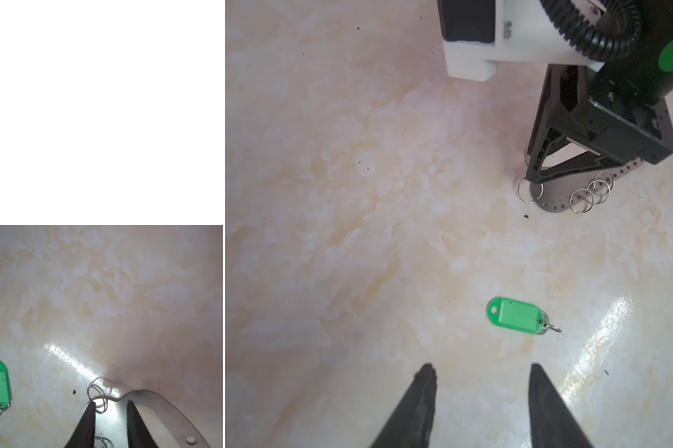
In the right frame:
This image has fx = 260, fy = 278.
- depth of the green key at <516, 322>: 22 centimetres.
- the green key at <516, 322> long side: 6 centimetres.
